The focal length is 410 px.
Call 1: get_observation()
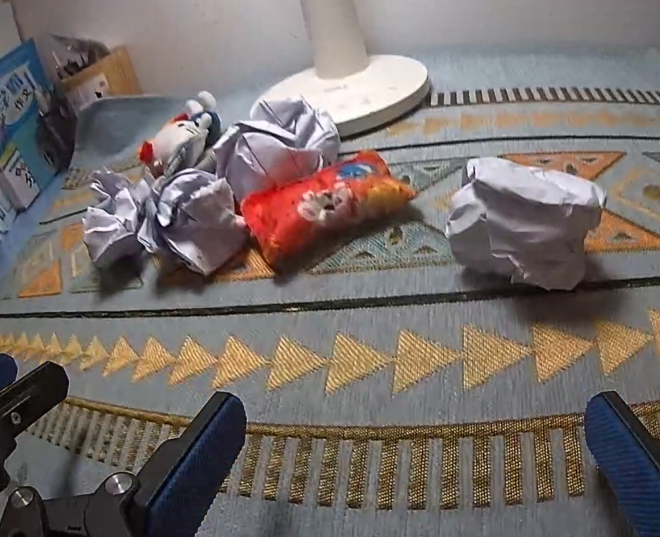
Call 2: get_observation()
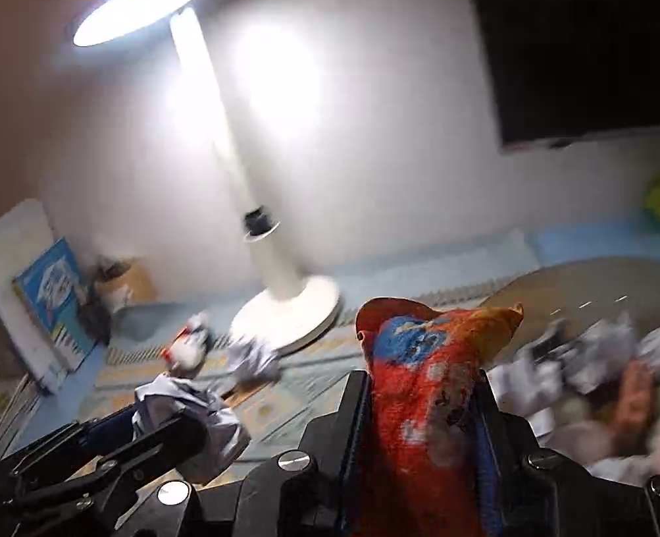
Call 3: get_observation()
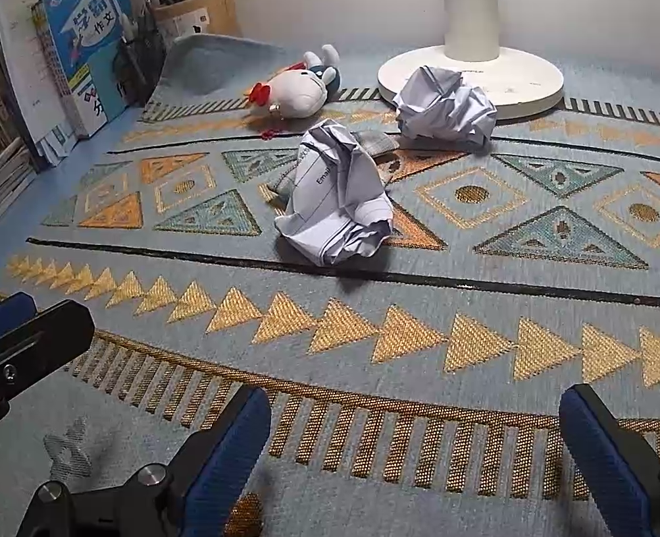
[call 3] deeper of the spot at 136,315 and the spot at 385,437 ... spot at 136,315
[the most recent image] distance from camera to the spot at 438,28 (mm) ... 360
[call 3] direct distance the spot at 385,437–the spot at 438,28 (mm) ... 395
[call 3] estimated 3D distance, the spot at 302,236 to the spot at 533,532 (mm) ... 154
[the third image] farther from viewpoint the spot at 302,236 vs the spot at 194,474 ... spot at 302,236
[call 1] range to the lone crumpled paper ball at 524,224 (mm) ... 130
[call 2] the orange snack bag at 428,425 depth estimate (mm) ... 90
